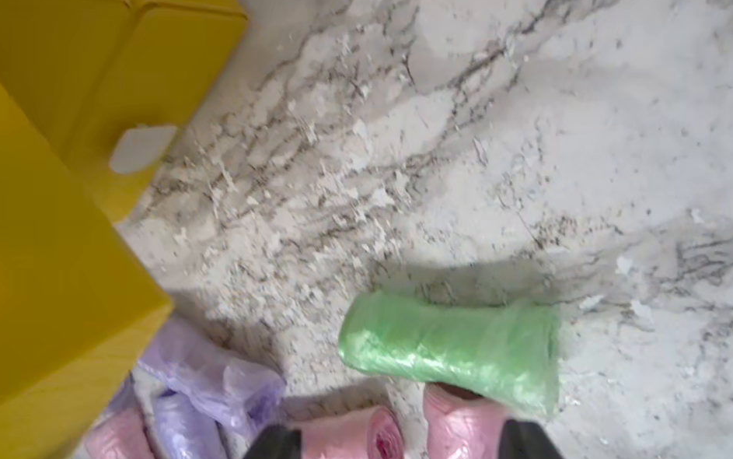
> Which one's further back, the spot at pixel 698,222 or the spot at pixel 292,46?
The spot at pixel 292,46, by depth.
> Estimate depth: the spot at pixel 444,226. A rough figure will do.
It's roughly 267 millimeters from the lens.
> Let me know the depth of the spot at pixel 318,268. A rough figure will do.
It's roughly 314 millimeters from the lens.
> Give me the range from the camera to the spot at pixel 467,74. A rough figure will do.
It's 240 millimeters away.
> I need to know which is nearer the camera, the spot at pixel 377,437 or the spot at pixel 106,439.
The spot at pixel 377,437 is in front.
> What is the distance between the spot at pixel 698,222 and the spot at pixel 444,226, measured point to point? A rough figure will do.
I'd say 112 millimeters.
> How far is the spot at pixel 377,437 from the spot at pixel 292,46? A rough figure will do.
I get 207 millimeters.
